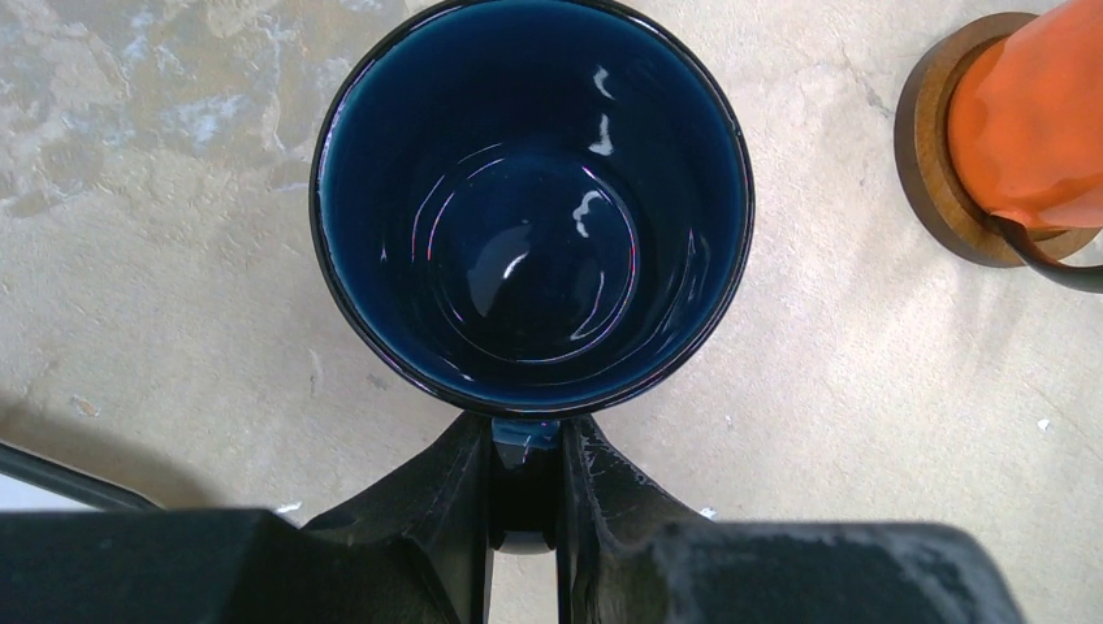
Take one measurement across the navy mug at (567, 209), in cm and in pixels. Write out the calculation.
Physical size ≈ 8.8 cm
Endpoints: (311, 209), (752, 209)
Size in pixels = 752 - 311 = 441 px
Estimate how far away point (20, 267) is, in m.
0.181
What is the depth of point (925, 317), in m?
0.241
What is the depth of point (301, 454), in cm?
19.5
